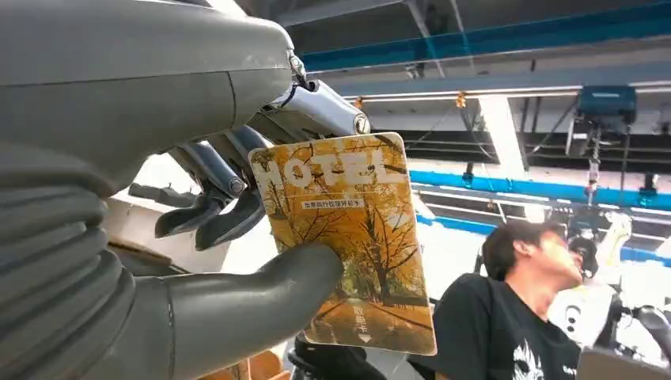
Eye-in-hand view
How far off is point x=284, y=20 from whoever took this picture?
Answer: 2.68 m
